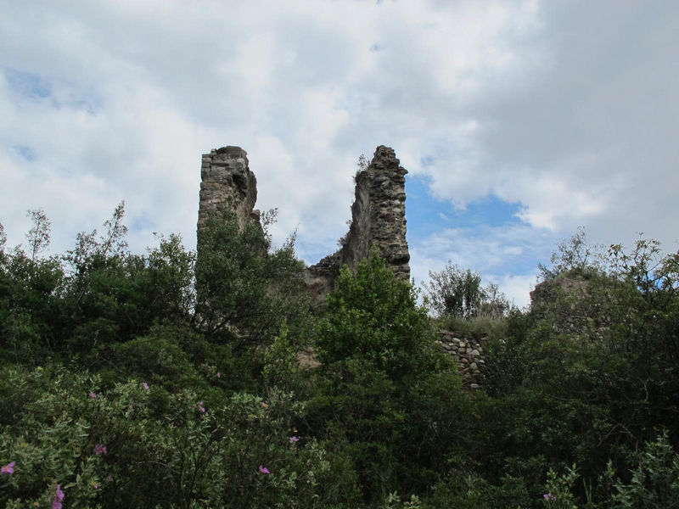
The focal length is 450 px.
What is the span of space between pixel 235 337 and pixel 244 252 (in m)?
2.20

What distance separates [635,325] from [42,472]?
6.95m

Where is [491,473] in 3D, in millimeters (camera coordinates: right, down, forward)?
(1963, 2843, 5852)

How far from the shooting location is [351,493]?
14.2ft

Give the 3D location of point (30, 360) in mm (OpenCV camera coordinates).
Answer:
(-5164, 1769, 7559)

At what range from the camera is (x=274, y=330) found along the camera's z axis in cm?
1005

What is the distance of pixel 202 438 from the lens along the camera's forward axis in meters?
3.24

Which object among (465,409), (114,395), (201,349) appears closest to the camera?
(114,395)

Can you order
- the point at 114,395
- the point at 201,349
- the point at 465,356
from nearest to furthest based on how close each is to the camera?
1. the point at 114,395
2. the point at 201,349
3. the point at 465,356

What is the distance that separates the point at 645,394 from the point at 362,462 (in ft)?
12.2

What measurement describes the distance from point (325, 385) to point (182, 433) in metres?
3.70

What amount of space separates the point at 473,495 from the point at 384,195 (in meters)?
10.4

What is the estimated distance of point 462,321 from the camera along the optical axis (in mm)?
13156

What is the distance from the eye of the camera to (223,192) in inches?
541

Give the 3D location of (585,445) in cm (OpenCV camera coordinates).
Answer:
(292, 228, 538)

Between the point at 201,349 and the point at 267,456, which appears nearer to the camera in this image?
the point at 267,456

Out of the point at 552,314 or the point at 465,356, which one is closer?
the point at 552,314

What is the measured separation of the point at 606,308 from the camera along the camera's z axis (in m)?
6.84

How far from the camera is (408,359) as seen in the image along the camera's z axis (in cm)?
774

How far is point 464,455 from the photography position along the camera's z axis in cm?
593

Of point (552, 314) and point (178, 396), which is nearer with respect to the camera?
point (178, 396)

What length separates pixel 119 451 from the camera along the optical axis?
309 centimetres

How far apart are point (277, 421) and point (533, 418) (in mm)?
4224
